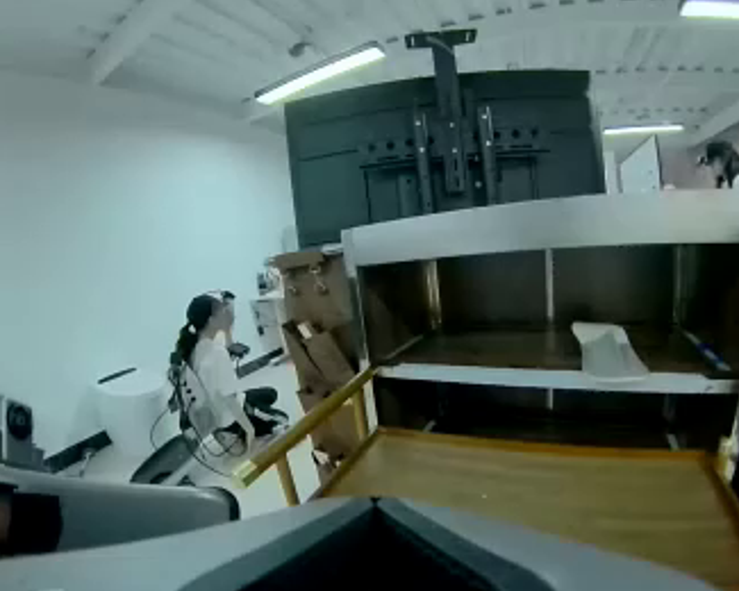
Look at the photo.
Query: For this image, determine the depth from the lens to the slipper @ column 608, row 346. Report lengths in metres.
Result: 0.555 m.
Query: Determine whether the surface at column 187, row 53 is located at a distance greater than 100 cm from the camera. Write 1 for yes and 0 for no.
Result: 1
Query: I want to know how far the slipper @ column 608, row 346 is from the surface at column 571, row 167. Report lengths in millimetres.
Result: 882 mm.
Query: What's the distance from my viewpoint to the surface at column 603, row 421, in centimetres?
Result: 87.6 cm.
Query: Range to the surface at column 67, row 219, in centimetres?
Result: 203.6 cm.
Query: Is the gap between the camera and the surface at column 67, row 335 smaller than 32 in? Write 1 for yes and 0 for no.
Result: 0
